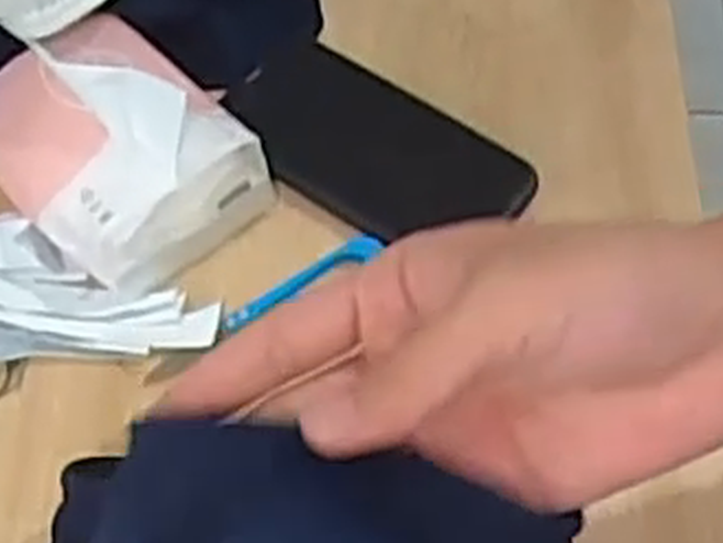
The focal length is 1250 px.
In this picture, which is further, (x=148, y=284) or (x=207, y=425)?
(x=148, y=284)

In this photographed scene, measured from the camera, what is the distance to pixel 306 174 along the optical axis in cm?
59.0

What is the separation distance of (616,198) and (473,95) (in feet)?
0.30

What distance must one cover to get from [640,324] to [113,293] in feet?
0.94

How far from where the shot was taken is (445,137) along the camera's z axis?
611 millimetres

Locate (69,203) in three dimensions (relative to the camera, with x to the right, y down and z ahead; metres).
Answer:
(-0.130, -0.030, 0.546)

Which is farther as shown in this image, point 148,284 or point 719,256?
point 148,284

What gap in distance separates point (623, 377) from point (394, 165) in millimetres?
260

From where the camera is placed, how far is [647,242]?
1.196 ft

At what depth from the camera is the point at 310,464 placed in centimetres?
35.7

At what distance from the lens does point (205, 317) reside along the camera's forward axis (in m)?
0.55

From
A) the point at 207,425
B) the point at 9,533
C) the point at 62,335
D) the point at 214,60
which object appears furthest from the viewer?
the point at 214,60

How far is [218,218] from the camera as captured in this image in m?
0.57

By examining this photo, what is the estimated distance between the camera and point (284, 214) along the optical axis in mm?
599

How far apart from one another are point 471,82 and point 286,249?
0.13 metres

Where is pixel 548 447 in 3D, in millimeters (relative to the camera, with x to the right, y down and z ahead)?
(54, 51, 368)

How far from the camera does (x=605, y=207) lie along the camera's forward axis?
0.58m

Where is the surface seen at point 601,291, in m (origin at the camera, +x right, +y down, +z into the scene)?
(0.064, 0.005, 0.342)

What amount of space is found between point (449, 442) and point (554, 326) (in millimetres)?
56

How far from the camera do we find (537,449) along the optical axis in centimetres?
36.9

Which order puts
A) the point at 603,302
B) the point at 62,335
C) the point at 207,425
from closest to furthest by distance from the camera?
1. the point at 603,302
2. the point at 207,425
3. the point at 62,335
